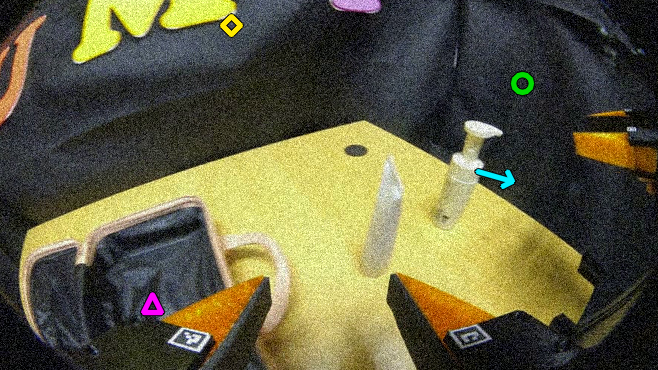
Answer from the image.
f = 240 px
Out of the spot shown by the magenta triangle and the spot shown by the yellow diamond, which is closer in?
spot shown by the magenta triangle
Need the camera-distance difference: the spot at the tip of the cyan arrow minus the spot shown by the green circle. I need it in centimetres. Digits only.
15.0
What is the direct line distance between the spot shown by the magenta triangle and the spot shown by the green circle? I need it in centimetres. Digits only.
114.7
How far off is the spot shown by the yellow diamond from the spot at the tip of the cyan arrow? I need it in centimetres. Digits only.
103.8
